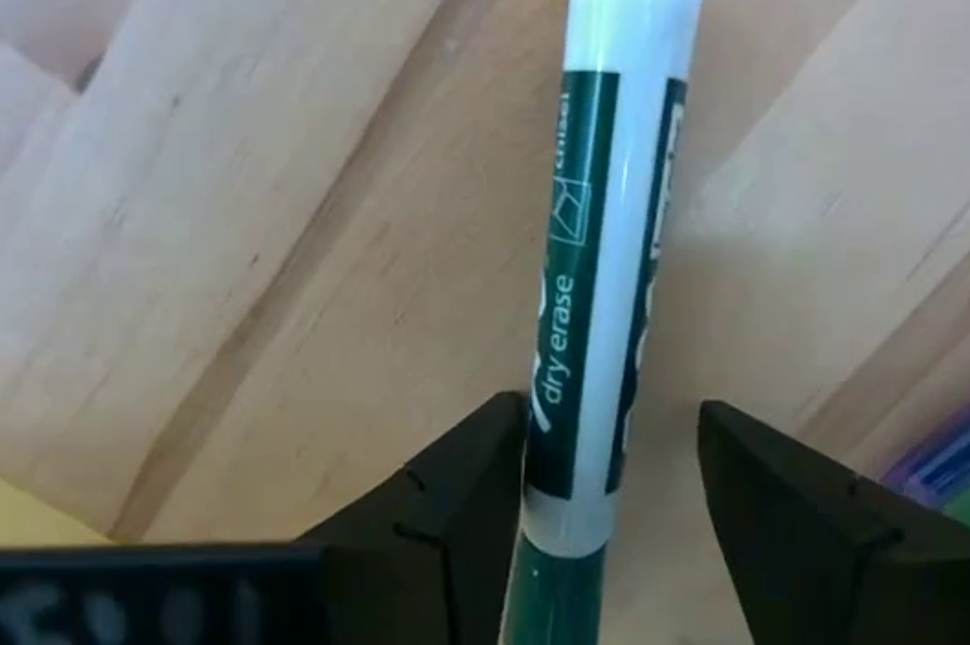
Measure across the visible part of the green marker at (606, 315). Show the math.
Real size ≈ 1.6 cm
Opposite edges: (541, 305), (646, 322)
Apparent size = sqrt((646 - 541)^2 + (322 - 305)^2) = 106 px
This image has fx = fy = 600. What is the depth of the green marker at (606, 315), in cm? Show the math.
Depth = focal length * real size / apparent size = 600 * 1.6 / 106 = 9.1 cm
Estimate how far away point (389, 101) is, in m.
0.092
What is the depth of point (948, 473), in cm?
10.9
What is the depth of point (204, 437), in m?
0.108
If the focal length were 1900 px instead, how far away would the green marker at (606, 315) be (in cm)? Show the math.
Depth = focal length * real size / apparent size = 1900 * 1.6 / 106 = 28.7 cm
